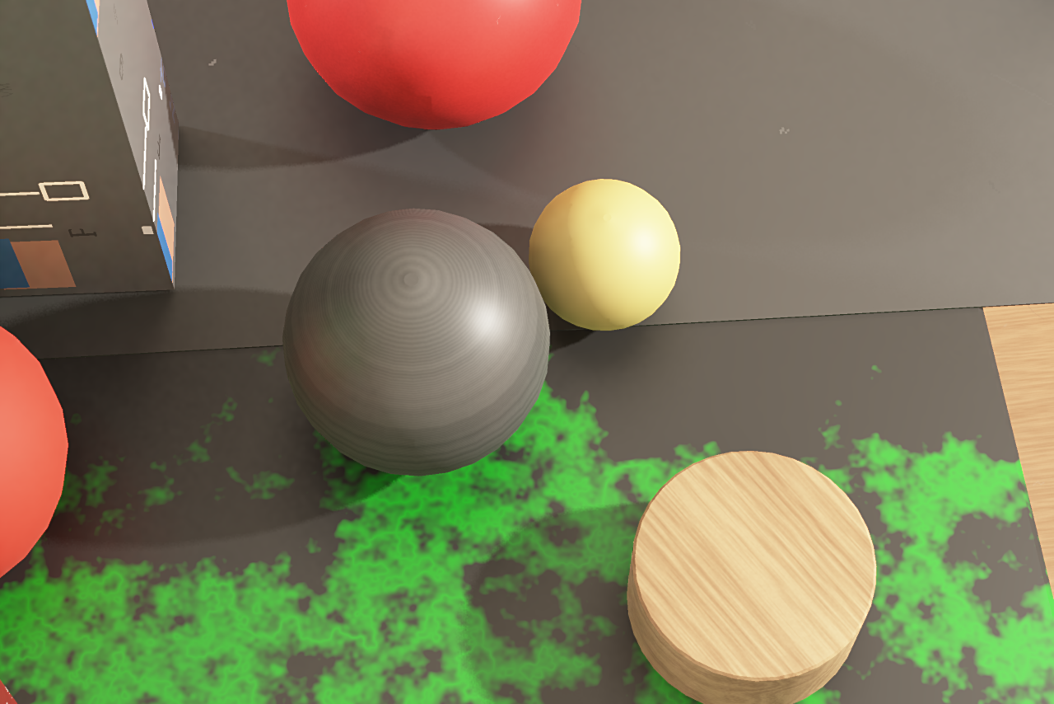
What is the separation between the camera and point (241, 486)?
550 millimetres

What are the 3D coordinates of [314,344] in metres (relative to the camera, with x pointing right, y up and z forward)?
(-0.051, 0.002, 0.507)

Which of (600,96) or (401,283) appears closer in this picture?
(401,283)

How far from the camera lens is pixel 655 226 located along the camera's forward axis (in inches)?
21.42

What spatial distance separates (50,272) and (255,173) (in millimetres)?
65

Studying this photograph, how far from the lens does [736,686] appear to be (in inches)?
19.94

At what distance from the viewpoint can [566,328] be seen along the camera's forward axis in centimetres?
57.1

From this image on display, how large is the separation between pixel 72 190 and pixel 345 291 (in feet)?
0.251

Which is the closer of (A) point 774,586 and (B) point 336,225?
(A) point 774,586

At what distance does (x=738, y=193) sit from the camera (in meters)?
0.589

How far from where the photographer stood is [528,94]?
0.574 metres

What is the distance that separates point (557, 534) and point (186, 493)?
0.097m

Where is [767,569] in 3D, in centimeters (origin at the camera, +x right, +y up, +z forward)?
(5.8, -5.2, 51.3)

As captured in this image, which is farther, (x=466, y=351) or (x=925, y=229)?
(x=925, y=229)

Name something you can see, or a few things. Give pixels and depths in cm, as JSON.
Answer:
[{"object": "cylinder", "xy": [749, 579], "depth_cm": 51.2}]

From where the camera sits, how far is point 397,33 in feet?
1.773

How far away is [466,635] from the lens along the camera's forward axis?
1.749 ft

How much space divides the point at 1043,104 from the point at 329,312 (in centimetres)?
22.5
